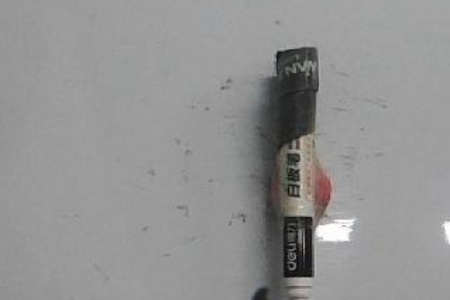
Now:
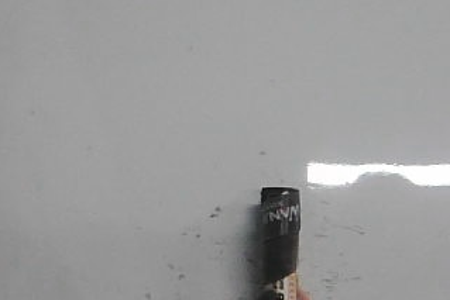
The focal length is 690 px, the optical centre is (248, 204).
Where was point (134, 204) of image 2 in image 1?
[139, 75]
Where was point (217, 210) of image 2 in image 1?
[229, 82]
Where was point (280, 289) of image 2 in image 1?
[295, 149]
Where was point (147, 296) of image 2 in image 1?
[151, 172]
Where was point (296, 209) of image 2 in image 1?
[314, 65]
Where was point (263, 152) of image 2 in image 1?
[278, 21]
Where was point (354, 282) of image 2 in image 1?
[376, 159]
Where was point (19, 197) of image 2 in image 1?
[17, 66]
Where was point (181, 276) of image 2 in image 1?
[188, 151]
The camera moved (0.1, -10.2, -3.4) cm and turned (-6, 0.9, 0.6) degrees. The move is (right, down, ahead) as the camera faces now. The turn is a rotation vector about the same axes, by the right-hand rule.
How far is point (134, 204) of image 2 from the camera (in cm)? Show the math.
In image 1: (139, 75)
Lens distortion: small
Corrected for the turn = (139, 75) rotated by (6, -0.9, -0.6) degrees = (123, -1)
Parallax in y = -1 - 204 = -205 px
Pixels from centre = -1 - 204 = -205 px
Depth = (focal length * move down - pixels from centre * move ahead) / parallax = (690 * (-10.2) - (-205) * (-3.4)) / (-205) = (-7038 - 697) / (-205) = -7735 / (-205) = 37.7 cm
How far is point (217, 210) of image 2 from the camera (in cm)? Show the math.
In image 1: (229, 82)
Lens distortion: small
Corrected for the turn = (229, 82) rotated by (6, -0.9, -0.6) degrees = (216, 6)
Parallax in y = 6 - 210 = -204 px
Pixels from centre = 6 - 204 = -198 px
Depth = (focal length * move down - pixels from centre * move ahead) / parallax = (690 * (-10.2) - (-198) * (-3.4)) / (-204) = (-7038 - 673.2) / (-204) = -7711.2 / (-204) = 37.8 cm
